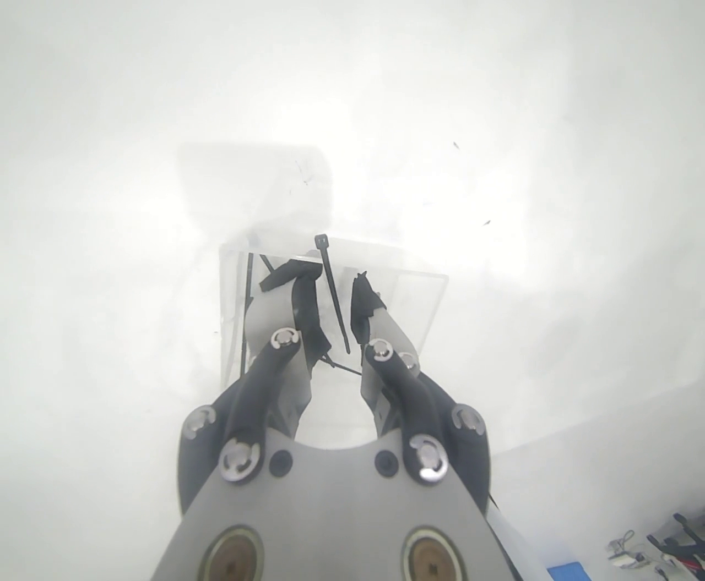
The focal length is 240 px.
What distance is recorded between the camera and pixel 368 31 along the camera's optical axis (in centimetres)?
10.5

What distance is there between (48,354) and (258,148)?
0.559 ft

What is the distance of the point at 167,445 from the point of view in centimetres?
18.2

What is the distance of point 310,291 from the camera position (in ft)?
0.39

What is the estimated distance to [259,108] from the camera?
0.11 meters

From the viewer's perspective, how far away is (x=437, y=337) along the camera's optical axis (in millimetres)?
172

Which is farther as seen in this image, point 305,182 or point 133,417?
point 133,417

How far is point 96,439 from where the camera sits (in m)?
0.17

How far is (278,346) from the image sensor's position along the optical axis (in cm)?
9.1

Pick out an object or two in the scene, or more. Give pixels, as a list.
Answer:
- shallow clear plastic box (424, 307)
- black zip tie (334, 297)

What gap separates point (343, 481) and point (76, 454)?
23.5cm

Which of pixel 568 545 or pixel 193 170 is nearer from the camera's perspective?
pixel 193 170

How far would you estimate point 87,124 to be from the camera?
105 millimetres

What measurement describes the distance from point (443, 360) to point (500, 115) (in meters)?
0.15

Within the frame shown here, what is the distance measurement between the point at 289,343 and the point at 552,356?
0.705 feet

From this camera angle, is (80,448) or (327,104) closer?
(327,104)

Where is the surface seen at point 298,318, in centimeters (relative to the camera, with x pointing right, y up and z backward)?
(-1.7, -1.2, -10.2)

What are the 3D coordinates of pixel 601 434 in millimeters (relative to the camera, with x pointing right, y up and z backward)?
(264, -148, -248)
